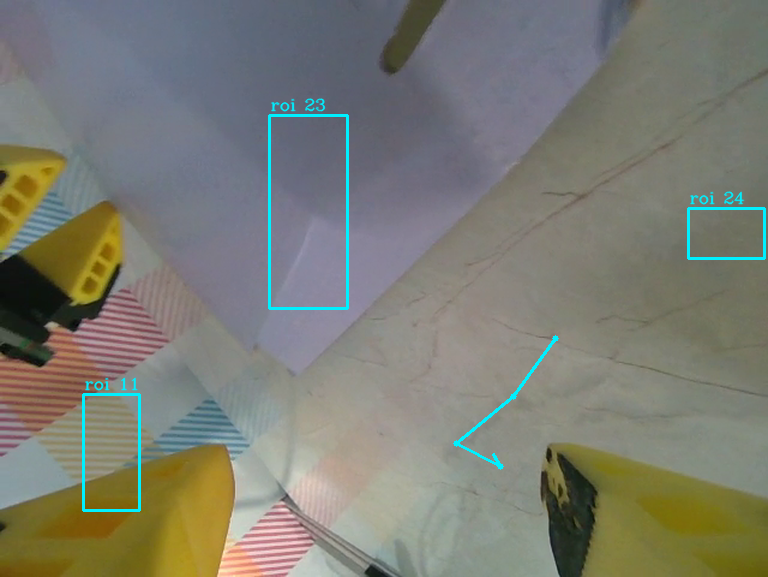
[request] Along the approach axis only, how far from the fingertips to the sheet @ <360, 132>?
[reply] Still 5.8 cm.
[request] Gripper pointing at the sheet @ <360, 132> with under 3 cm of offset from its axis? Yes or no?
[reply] no
